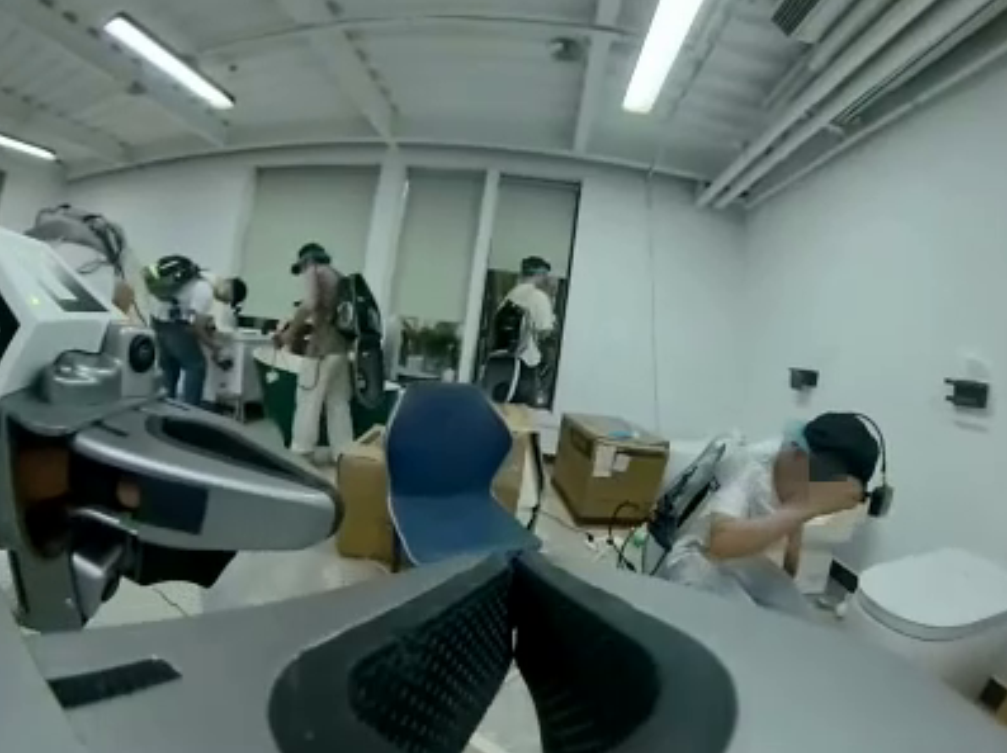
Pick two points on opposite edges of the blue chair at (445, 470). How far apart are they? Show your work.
Actual span ≈ 42.8 cm
Opposite edges: (389, 483), (505, 458)
Span in the image = √((505 − 389)² + (483 − 458)²) = 119 px
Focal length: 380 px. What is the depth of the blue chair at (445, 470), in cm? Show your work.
Depth = focal length × actual span / span in the image = 380 × 42.8 / 119 = 136.7 cm
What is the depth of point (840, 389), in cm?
189.2
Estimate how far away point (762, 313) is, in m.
2.85
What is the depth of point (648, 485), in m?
2.20
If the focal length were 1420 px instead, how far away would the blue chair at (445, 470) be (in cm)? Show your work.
Depth = focal length × actual span / span in the image = 1420 × 42.8 / 119 = 510.7 cm
